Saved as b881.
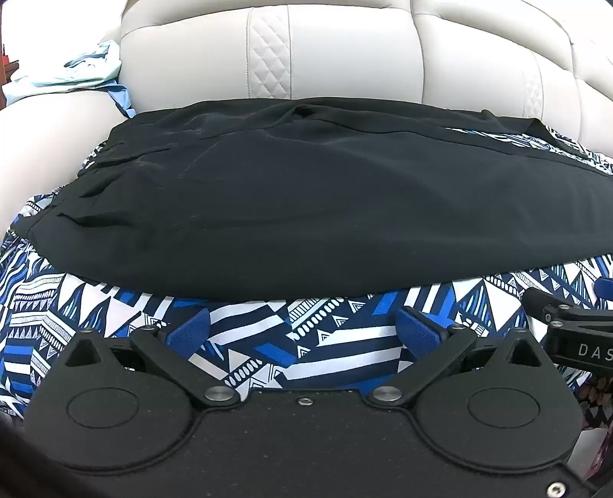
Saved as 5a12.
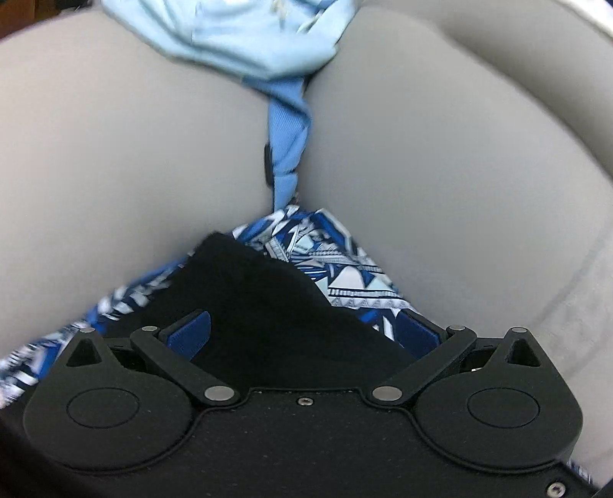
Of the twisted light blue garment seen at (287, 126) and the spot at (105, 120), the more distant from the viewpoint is the twisted light blue garment seen at (287, 126).
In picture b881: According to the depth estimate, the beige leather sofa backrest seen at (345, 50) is 47.3 cm from the camera.
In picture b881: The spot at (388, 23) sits 46.7 cm from the camera.
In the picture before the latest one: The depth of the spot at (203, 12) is 44.2 cm.
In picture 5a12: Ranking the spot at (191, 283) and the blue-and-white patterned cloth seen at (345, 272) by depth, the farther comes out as the blue-and-white patterned cloth seen at (345, 272).
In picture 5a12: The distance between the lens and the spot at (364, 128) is 23.0 cm.
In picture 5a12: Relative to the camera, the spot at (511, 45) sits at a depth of 15.7 cm.
